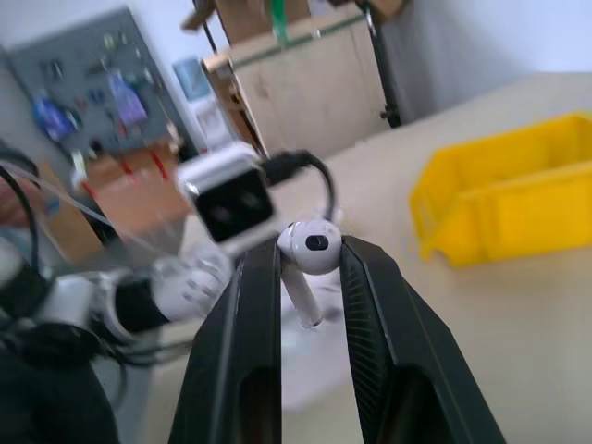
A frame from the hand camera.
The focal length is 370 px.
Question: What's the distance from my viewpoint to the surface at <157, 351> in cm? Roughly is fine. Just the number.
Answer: 35

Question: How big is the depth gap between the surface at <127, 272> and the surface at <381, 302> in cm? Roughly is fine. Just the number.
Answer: 26

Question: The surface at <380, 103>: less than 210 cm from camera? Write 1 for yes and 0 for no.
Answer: 1

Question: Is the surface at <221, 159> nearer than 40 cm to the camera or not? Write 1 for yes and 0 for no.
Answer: 1

